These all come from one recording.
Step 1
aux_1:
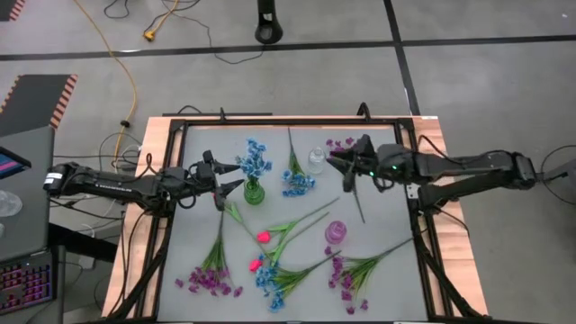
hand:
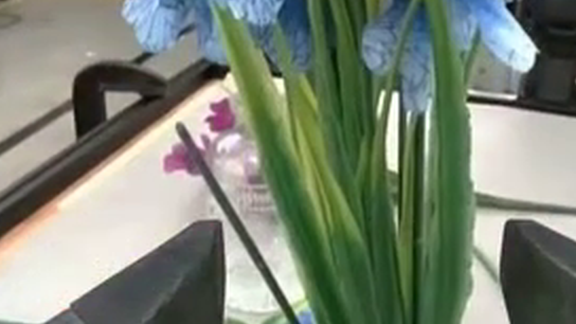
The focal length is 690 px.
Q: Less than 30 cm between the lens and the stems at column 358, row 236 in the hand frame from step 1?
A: yes
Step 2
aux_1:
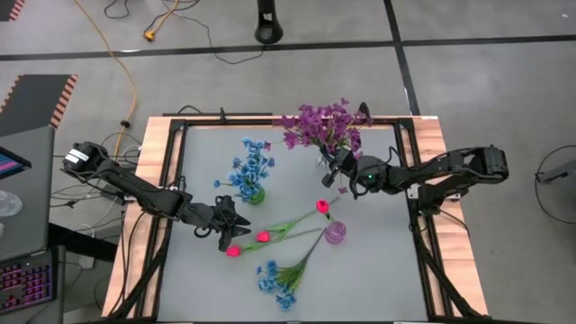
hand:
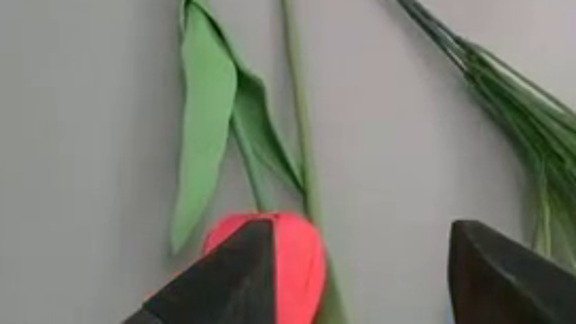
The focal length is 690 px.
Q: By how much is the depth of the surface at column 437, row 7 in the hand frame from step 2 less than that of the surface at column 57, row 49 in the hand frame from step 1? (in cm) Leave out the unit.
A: 341.3
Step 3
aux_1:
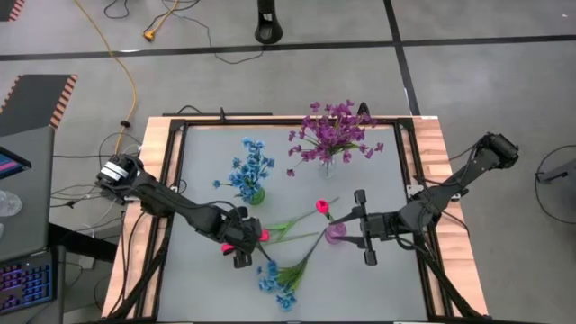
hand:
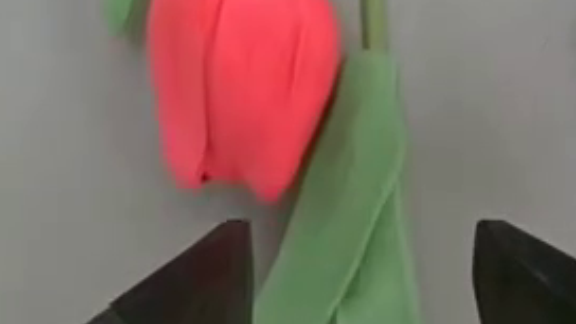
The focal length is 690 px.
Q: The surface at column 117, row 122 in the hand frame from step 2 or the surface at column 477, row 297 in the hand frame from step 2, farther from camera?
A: surface at column 117, row 122 in the hand frame from step 2
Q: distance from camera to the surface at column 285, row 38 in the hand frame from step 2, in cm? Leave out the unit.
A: 28.0
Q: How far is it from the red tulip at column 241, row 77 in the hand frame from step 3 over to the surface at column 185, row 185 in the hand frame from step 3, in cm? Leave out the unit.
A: 2.7
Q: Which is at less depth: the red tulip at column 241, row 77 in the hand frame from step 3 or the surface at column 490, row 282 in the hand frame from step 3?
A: surface at column 490, row 282 in the hand frame from step 3
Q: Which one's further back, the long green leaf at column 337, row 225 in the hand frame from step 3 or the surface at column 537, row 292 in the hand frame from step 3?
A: long green leaf at column 337, row 225 in the hand frame from step 3
